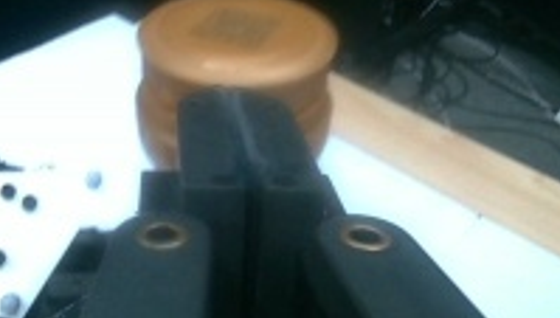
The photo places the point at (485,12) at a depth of 206.1 centimeters.
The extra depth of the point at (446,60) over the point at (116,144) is 152.5 centimeters.
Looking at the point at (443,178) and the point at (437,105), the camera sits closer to the point at (443,178).
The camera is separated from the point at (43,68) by 52.8 centimeters.
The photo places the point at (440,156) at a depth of 51.7 centimeters.
